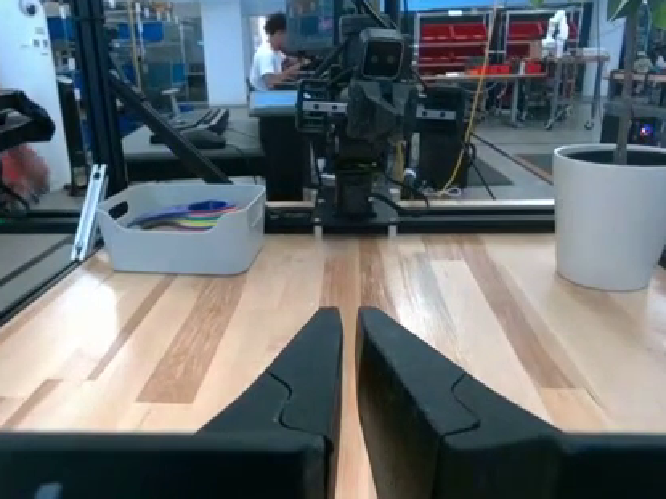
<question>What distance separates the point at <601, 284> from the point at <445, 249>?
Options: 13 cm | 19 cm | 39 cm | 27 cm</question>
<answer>19 cm</answer>
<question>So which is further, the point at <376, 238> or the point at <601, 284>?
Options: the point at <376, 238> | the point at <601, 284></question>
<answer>the point at <376, 238></answer>
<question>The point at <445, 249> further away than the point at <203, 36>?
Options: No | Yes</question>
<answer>No</answer>
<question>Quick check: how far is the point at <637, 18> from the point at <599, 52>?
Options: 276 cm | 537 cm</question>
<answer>537 cm</answer>
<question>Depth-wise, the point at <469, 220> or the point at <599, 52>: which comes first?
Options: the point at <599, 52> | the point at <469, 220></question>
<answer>the point at <469, 220></answer>
